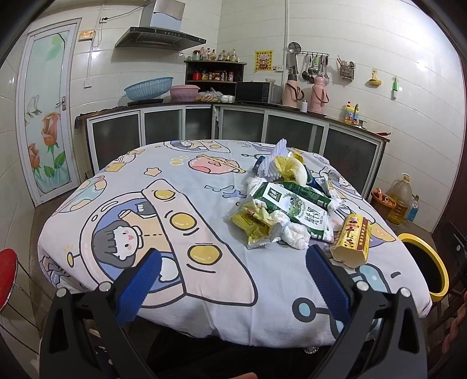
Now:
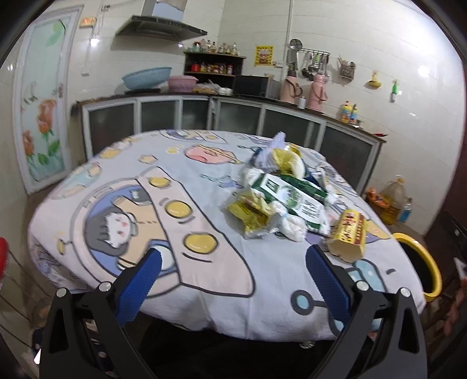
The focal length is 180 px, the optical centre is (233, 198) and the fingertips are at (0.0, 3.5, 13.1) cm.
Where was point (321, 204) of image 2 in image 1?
[324, 210]
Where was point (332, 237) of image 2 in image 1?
[335, 243]
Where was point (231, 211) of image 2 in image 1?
[234, 222]
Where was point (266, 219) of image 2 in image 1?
[268, 229]
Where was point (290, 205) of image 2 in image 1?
[292, 213]
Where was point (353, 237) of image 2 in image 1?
[356, 243]
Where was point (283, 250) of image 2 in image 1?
[285, 258]
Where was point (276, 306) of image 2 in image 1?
[278, 314]
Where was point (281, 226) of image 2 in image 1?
[283, 235]
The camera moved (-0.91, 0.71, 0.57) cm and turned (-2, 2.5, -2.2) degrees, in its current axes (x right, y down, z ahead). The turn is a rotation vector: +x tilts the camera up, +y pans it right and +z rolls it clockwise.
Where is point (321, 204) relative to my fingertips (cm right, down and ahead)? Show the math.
Same point in image 1: (324, 210)
Lens distortion: small
Corrected for the turn = (324, 210) rotated by (2, -2.5, 2.2) degrees = (314, 207)
Disparity in x = 314 - 321 = -7 px, too small to triangulate
Depth by eye ≈ 32.8 cm
Right of the camera ≈ 17.6 cm
Down from the camera ≈ 1.1 cm
From the fingertips = (right, down, depth) - fingertips = (17.6, 1.1, 32.8) - (0.0, 3.5, 13.1) = (17.6, -2.4, 19.7) cm
Would the fingertips close on that exact spot? no
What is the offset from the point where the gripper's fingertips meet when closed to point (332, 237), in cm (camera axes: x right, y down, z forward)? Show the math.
Same point in image 1: (335, 243)
Lens distortion: too large to triangulate
Depth by eye ≈ 24.9 cm
Right of the camera ≈ 15.7 cm
Down from the camera ≈ 6.1 cm
From the fingertips = (right, down, depth) - fingertips = (15.7, 6.1, 24.9) - (0.0, 3.5, 13.1) = (15.7, 2.6, 11.8) cm
Would the fingertips close on that exact spot? no
